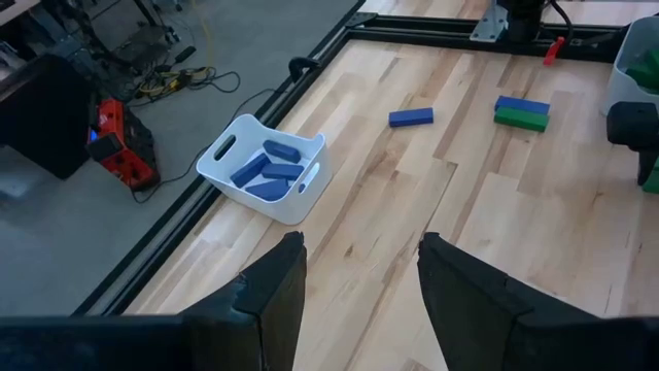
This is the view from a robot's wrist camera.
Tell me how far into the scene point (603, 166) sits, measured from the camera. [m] 0.446 meters
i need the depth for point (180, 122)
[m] 2.336 meters
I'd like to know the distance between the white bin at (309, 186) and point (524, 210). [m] 0.299 meters
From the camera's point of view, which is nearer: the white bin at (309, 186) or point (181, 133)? the white bin at (309, 186)
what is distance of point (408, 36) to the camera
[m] 0.714 meters
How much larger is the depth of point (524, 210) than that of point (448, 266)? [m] 0.360 meters
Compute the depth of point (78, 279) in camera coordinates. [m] 1.726 meters
